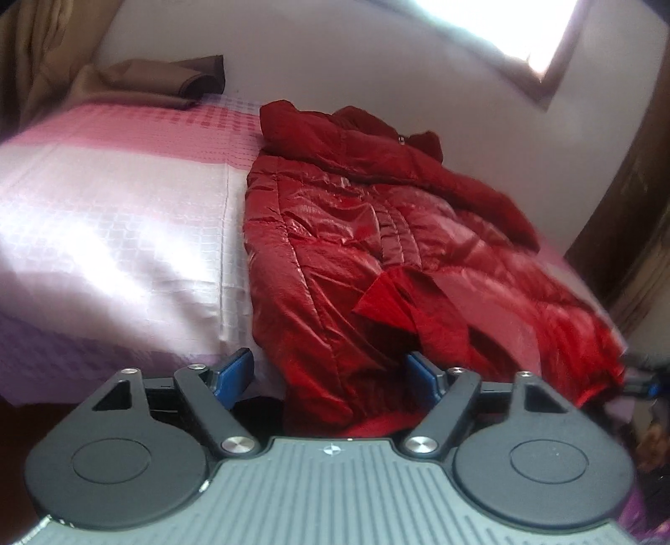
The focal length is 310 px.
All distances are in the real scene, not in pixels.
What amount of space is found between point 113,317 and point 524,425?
18.2cm

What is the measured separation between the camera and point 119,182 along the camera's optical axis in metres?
0.20

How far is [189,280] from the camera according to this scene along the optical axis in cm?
16.4

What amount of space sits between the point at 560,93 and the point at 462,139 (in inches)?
14.45

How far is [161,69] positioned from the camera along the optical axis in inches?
16.25

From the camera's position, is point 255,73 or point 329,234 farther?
point 255,73

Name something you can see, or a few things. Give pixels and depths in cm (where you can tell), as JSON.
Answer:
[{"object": "white wall", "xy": [335, 55], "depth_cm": 52.5}, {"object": "bed", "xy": [126, 218], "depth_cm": 17.6}, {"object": "folded brown cloth", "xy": [168, 80], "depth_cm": 40.4}, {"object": "big shiny red puffer coat", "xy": [377, 252]}]

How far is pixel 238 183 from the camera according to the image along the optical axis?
0.27 meters

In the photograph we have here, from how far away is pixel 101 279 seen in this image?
0.453ft

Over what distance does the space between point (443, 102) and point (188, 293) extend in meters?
0.69

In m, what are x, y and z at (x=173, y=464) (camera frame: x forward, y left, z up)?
(0.050, 0.033, -0.038)

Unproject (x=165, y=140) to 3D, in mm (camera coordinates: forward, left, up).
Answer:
(297, 194, 162)

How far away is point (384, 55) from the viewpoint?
0.53 meters

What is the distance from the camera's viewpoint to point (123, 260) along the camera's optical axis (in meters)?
0.15

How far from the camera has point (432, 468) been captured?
0.176 feet

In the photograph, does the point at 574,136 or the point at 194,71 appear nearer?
the point at 194,71

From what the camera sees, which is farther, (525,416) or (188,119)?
(188,119)

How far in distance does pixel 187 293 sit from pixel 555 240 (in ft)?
3.77
